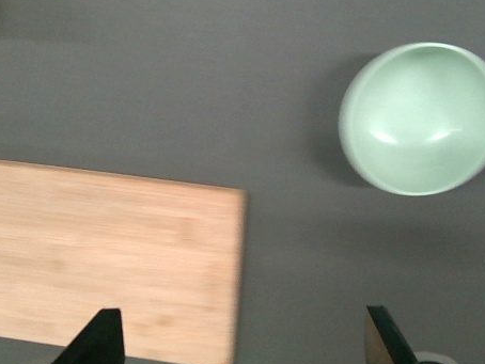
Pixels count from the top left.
Question: The gripper needs to line up with the wooden cutting board at (65, 242); what side-to-side move does that take?
1. left: 0.228 meters 2. right: 0.228 meters
Answer: 1. left: 0.228 meters

Question: How big is the gap between the gripper tips and the pale green bowl at (423, 113)?
1. 0.199 meters 2. 0.311 meters
Answer: 2. 0.311 meters

Question: what's the forward distance to the wooden cutting board at (65, 242) from the fingertips along the tool axis
1. 0.310 meters 2. 0.485 meters 3. 0.198 meters
Answer: 1. 0.310 meters

